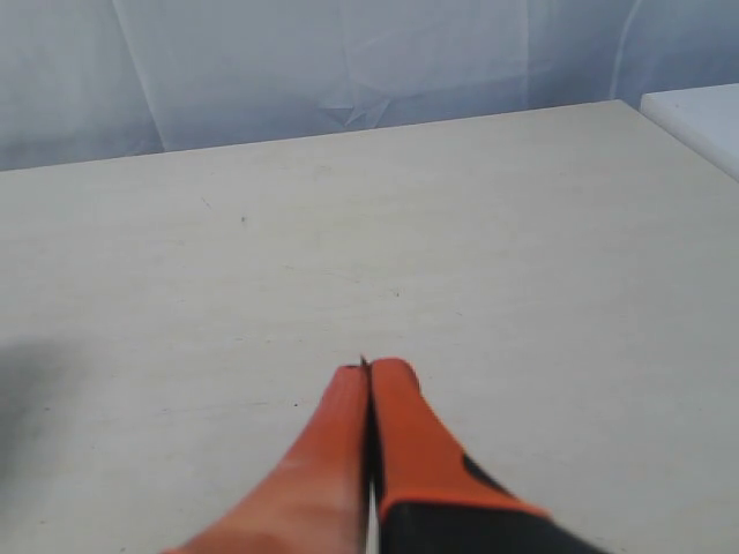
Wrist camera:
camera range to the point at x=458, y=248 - 464 millimetres
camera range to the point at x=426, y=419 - 92 millimetres
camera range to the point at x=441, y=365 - 360 millimetres
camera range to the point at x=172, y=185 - 601 millimetres
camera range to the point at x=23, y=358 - 395 millimetres
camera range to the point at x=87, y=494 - 303 millimetres
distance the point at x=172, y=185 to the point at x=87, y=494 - 363 millimetres
